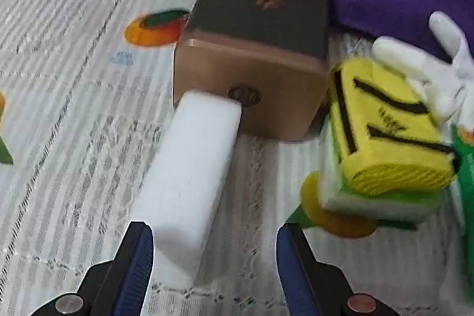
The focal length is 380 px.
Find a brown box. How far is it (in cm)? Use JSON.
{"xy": [252, 44], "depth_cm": 18.3}
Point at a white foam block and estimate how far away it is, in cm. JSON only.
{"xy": [177, 199], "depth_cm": 15.0}
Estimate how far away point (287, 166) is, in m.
0.218
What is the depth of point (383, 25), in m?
0.274
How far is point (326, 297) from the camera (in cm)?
7.7
